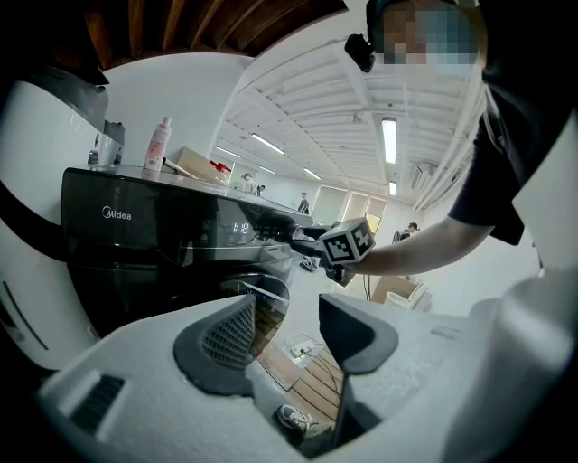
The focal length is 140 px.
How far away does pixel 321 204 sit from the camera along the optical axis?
17.393 feet

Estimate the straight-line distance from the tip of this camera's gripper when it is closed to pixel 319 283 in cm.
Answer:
248.1

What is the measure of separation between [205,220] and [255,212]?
0.325 feet

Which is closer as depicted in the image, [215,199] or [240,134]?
[215,199]

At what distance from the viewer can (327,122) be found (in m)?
2.27

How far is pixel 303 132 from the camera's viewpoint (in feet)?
9.52

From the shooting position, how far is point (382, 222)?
177.41 inches

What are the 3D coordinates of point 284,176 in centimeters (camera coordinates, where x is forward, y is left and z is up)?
(577.7, 21.3, 225.8)

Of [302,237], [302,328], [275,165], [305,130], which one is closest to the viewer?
[302,237]

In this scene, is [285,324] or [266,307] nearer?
[266,307]

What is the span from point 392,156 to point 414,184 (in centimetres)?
159.4

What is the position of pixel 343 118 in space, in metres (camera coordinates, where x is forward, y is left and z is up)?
(1.961, -0.963, 1.974)

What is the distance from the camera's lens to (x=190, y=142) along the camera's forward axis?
1.11m

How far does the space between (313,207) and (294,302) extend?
4.26 m

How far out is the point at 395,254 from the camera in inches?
9.06

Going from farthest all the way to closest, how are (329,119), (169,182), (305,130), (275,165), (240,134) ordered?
(275,165) > (240,134) > (305,130) > (329,119) > (169,182)

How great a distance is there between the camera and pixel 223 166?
2.984 feet

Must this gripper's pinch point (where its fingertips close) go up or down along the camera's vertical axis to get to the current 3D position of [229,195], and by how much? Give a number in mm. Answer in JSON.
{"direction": "up", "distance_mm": 115}

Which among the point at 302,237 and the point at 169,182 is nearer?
the point at 169,182

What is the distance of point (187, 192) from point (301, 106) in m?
2.86

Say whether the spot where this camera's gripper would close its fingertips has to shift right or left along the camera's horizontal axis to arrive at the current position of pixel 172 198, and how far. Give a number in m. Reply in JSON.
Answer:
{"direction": "left", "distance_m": 0.174}

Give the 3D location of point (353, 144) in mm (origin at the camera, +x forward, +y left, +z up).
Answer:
(2697, -1470, 1938)

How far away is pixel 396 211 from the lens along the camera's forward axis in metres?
4.31

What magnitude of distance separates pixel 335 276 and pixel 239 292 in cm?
22.6

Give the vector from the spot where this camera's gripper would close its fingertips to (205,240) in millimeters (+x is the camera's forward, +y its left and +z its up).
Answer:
(98, 150, 33)

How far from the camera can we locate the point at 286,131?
3.08 m

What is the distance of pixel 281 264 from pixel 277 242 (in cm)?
8.2
